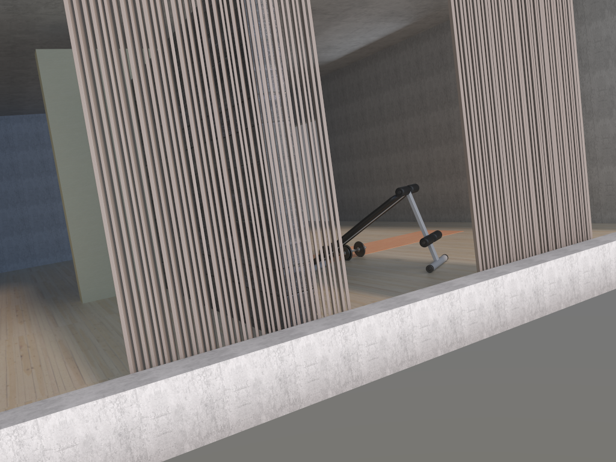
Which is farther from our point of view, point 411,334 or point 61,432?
point 411,334

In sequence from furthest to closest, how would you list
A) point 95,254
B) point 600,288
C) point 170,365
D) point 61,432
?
point 95,254 → point 600,288 → point 170,365 → point 61,432

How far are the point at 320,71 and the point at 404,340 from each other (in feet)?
25.2

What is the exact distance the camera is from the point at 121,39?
7.00ft

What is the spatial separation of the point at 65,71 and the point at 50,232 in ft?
18.2

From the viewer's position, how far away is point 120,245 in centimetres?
217

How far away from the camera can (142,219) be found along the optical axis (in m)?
2.19

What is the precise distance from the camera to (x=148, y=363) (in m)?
2.21

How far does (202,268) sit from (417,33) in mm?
6488

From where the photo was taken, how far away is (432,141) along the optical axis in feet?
25.8

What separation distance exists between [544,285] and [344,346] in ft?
4.64

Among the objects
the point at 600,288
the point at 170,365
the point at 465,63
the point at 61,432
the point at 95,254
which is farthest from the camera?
the point at 95,254

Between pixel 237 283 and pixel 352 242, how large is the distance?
15.6ft

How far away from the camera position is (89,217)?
539cm

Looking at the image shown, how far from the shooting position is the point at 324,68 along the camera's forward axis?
930 cm

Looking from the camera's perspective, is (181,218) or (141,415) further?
(181,218)

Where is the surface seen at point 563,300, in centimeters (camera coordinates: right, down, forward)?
(155, 42, 322)

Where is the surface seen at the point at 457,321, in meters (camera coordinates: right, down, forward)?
(0.78, 0.47, 2.79)

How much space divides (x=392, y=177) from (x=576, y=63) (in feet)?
17.2

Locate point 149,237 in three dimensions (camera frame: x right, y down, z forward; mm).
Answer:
(-664, 29, 2233)

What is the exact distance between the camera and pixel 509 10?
10.6 feet

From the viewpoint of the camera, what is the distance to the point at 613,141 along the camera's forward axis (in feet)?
18.3

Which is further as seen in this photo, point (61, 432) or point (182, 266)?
point (182, 266)
